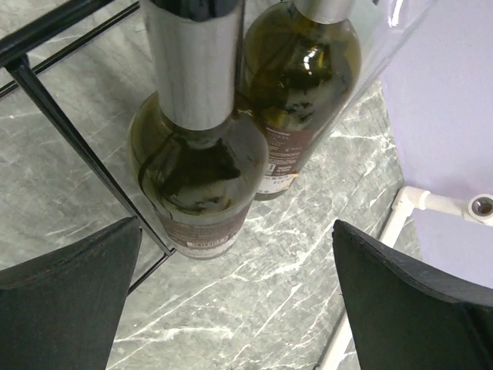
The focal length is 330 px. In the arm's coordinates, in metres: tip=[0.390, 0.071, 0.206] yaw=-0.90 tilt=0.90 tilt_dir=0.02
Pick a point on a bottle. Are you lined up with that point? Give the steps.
Bottle: pixel (199, 148)
Spot straight below the gripper: (206, 212)
Gap right in the picture ≈ -0.010 m
Gap up in the picture ≈ 0.034 m
Picture right, in the arm's axes = (cos(yaw), sin(yaw)) = (cos(-0.90), sin(-0.90)) = (0.622, -0.783)
Picture up, in the arm's axes = (-sin(yaw), cos(yaw)) = (0.783, 0.622)
Move = gap right × picture right + gap up × picture up = -0.010 × (0.622, -0.783) + 0.034 × (0.783, 0.622) = (0.020, 0.029) m
Goal = tip + move = (0.390, 0.071) + (0.020, 0.029) = (0.410, 0.100) m
Length of the move = √(0.020² + 0.029²) = 0.035 m
Lined up (within 0.02 m)? 0.035 ≥ 0.02, so no
